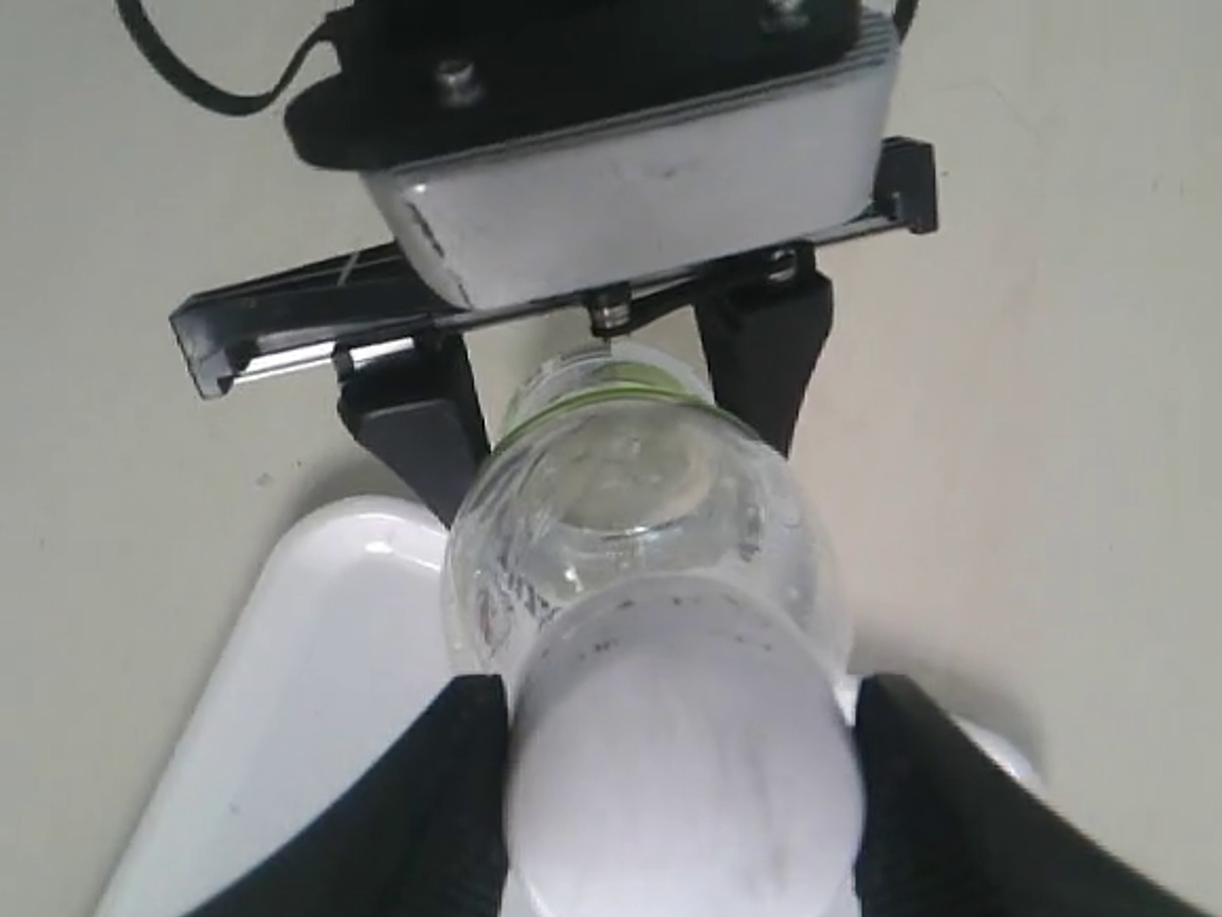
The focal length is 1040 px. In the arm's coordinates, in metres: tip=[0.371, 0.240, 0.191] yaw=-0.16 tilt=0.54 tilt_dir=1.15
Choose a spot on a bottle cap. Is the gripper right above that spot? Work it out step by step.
Bottle cap: pixel (687, 772)
Spot straight below the gripper: (557, 679)
Gap right in the image ≈ -0.004 m
Gap up in the image ≈ 0.001 m
Image right, in the arm's axes = (cos(yaw), sin(yaw)) = (cos(-0.16), sin(-0.16)) = (0.987, -0.159)
Image up, in the arm's axes = (-sin(yaw), cos(yaw)) = (0.159, 0.987)
Move = gap right · image right + gap up · image up = -0.004 · (0.987, -0.159) + 0.001 · (0.159, 0.987) = (-0.004, 0.002) m
Target = tip + move = (0.371, 0.240) + (-0.004, 0.002) = (0.367, 0.242) m
Distance to move = √((-0.004)² + 0.002²) = 0.004 m
Lined up (within 0.02 m)? 0.004 < 0.02, so yes
